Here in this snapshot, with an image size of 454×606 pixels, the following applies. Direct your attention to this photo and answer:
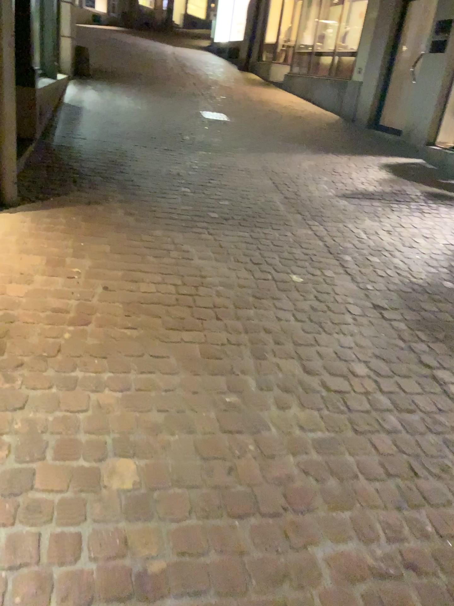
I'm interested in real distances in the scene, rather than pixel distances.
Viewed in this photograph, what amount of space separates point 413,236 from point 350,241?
690mm

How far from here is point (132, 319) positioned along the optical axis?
2324 millimetres

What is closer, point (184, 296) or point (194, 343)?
point (194, 343)

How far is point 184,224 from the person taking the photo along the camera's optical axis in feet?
11.5

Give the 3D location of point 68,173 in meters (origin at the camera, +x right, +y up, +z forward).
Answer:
(-1.29, 1.01, 4.10)

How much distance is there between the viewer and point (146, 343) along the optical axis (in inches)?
85.7

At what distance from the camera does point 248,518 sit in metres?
1.48

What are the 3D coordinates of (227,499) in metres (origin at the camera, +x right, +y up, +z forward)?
(0.00, -0.62, 1.53)

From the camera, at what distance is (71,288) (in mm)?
2479

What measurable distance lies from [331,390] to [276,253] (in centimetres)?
140

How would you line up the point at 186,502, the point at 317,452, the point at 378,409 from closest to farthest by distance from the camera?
the point at 186,502 → the point at 317,452 → the point at 378,409

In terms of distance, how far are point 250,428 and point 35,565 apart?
2.72 ft

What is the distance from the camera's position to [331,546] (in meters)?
1.44

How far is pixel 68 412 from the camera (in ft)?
5.69

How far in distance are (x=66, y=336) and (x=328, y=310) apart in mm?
1374

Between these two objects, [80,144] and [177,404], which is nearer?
[177,404]

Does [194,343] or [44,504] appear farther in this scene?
[194,343]

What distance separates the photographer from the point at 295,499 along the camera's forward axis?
1.57 m

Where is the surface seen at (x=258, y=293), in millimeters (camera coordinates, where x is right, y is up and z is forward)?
(174, 16, 2766)

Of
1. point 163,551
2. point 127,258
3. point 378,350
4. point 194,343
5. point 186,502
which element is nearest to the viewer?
point 163,551

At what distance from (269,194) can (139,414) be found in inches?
122

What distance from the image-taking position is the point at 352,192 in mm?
4984

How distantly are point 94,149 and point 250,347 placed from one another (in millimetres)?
3370
